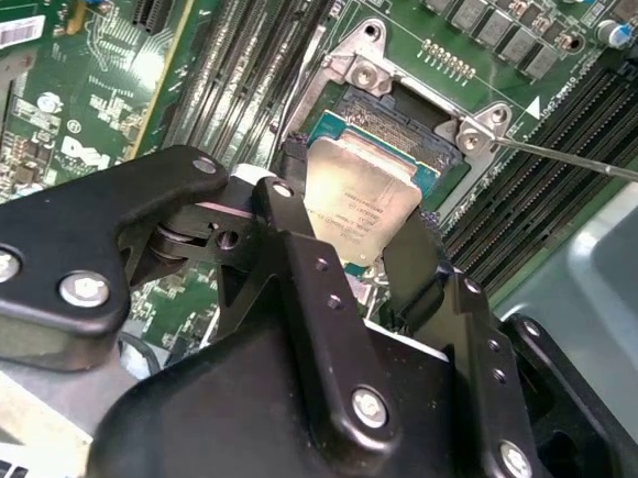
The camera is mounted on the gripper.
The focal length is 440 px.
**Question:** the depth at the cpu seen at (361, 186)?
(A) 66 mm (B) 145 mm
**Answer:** (B) 145 mm

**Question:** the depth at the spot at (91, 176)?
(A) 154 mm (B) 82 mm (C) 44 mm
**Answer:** (B) 82 mm

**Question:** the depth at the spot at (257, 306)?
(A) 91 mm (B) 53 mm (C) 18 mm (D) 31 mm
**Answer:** (A) 91 mm

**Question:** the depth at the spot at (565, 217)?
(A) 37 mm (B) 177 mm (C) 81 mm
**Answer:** (B) 177 mm

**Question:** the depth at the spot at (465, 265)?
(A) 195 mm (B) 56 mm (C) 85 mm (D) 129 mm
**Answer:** (A) 195 mm

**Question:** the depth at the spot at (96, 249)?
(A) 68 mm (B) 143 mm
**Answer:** (A) 68 mm

